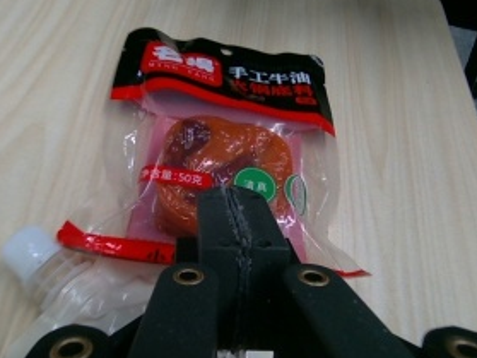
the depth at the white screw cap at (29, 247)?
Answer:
Close to 13 centimetres.
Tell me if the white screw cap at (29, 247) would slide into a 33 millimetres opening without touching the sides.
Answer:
yes
